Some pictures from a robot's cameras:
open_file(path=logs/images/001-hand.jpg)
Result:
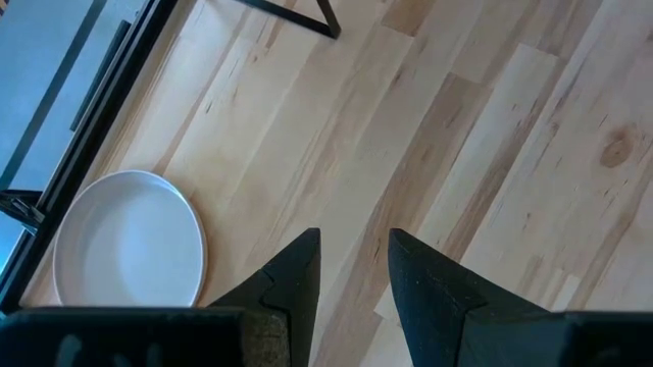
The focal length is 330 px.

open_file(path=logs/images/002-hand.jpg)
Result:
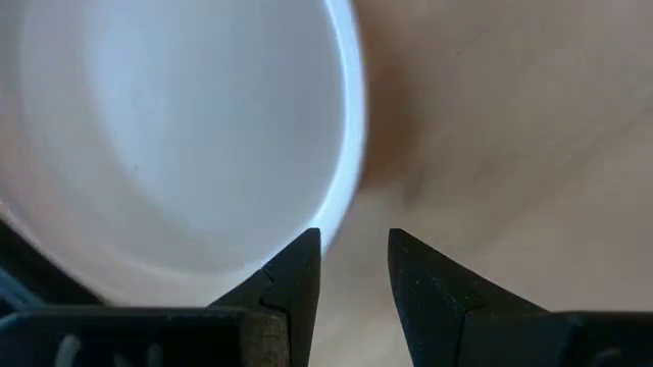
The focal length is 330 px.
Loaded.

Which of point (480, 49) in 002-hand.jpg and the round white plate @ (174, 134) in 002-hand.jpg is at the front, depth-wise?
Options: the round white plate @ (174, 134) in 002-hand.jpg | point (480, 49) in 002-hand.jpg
point (480, 49) in 002-hand.jpg
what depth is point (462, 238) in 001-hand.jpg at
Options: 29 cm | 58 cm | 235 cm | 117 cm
29 cm
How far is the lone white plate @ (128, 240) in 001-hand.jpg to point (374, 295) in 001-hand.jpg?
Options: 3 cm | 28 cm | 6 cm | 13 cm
28 cm
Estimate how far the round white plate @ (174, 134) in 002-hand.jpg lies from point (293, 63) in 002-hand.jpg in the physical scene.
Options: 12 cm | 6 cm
6 cm
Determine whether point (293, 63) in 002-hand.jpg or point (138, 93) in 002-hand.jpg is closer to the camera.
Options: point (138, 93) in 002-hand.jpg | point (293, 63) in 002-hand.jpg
point (293, 63) in 002-hand.jpg
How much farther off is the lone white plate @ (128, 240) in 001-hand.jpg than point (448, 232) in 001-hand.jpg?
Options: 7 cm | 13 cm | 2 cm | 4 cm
7 cm
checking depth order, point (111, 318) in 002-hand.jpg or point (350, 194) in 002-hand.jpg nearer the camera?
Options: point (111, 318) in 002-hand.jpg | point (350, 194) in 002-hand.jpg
point (111, 318) in 002-hand.jpg
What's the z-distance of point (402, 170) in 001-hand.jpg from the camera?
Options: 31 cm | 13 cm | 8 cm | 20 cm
31 cm
